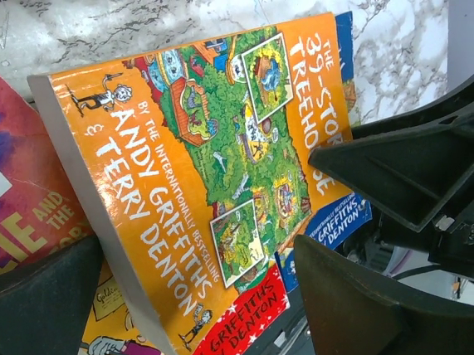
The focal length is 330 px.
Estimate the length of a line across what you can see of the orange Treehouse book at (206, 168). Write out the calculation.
Actual span ~ 13.0 cm
Edge pixels: (180, 45), (234, 298)
Span in the image = sqrt((234 - 180)**2 + (298 - 45)**2) = 259 px
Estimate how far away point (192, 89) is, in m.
0.144
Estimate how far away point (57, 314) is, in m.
0.107
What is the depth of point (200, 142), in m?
0.151
